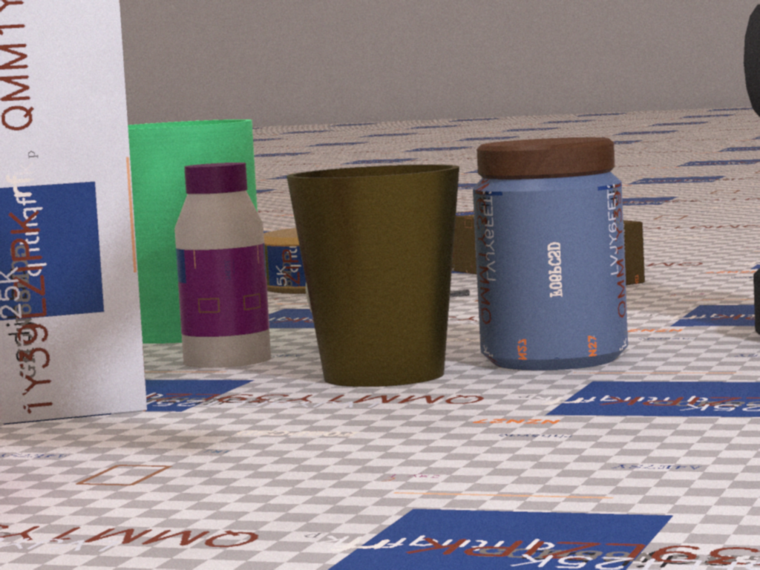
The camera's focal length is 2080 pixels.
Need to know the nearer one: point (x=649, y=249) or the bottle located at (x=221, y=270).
The bottle located at (x=221, y=270)

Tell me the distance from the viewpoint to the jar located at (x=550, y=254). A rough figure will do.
0.93 m

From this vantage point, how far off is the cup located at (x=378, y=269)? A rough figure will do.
0.91 m

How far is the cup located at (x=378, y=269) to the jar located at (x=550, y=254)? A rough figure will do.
0.08 m

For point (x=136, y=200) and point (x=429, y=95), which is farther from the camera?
Point (x=429, y=95)

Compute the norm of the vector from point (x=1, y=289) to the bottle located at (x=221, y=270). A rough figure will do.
0.15 m

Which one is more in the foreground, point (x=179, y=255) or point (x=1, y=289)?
Point (x=1, y=289)

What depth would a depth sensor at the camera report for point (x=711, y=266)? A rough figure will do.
1.31 m

